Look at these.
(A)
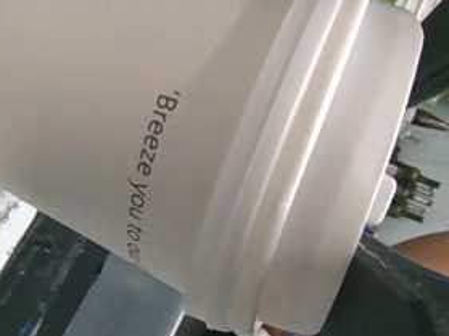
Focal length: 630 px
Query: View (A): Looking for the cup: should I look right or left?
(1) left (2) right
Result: 1
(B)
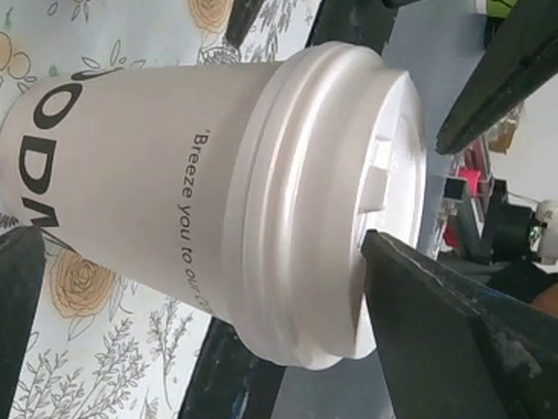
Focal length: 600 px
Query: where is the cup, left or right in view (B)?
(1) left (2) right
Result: 1
